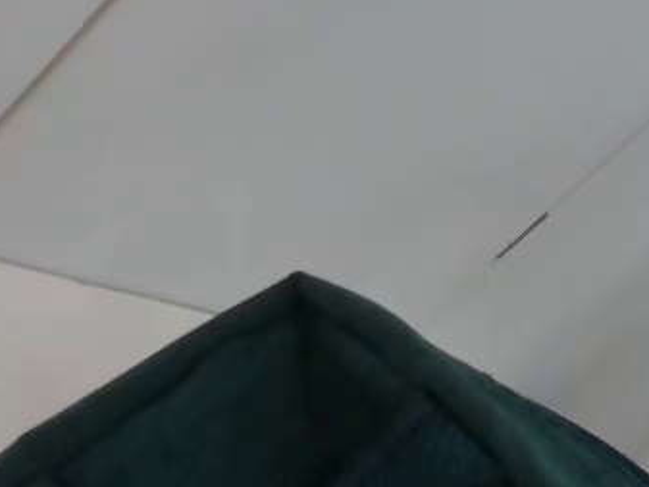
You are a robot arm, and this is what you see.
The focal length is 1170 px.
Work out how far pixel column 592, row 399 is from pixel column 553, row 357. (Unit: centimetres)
17 centimeters.
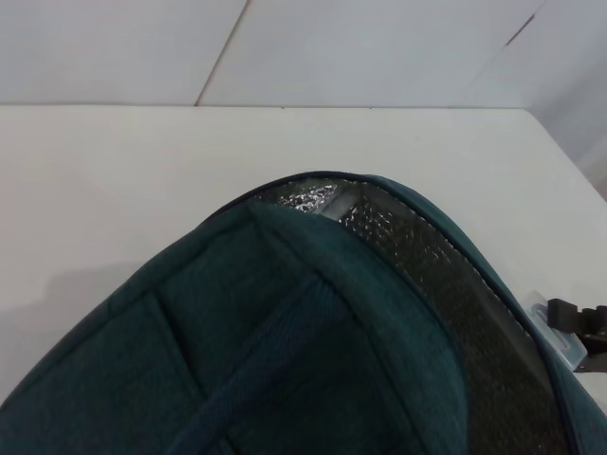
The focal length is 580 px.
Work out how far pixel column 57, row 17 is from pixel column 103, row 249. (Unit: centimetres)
15 centimeters.
